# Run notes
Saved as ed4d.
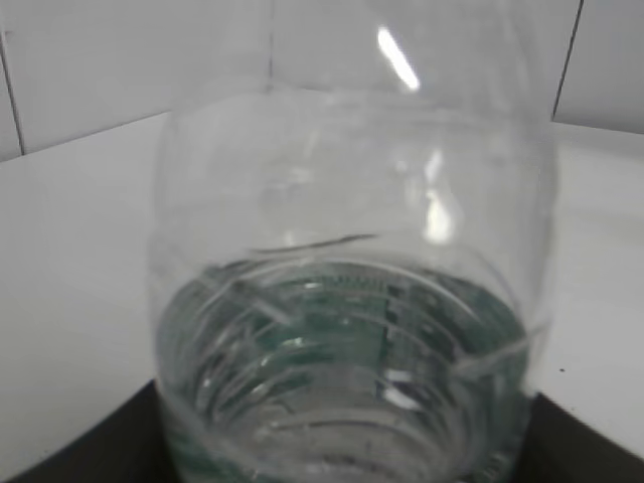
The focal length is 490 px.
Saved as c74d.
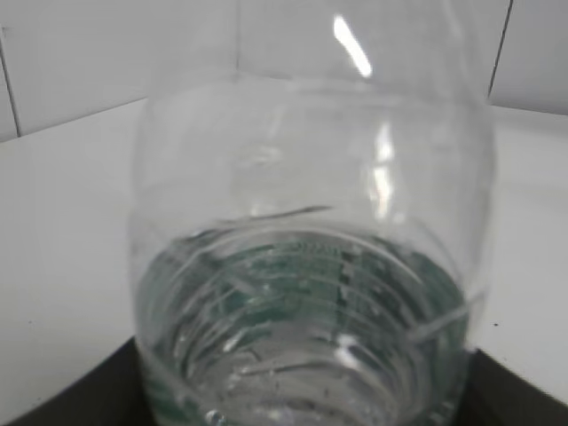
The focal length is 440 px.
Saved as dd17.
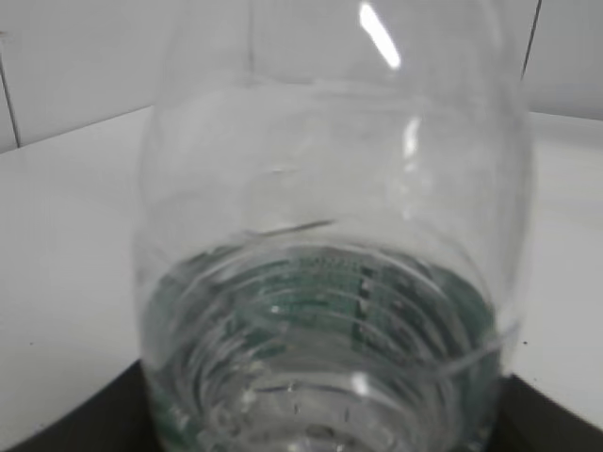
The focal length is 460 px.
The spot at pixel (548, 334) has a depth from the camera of 220 mm.
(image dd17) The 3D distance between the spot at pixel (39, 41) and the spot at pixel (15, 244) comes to 226 mm.
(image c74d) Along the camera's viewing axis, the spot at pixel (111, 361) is 85 mm out.
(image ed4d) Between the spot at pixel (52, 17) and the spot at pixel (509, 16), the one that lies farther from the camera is the spot at pixel (509, 16).
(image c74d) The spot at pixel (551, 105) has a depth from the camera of 629 mm.
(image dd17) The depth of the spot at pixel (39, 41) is 408 mm.
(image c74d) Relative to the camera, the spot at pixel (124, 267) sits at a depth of 241 mm.
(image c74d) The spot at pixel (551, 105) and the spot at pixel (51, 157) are 640 mm apart.
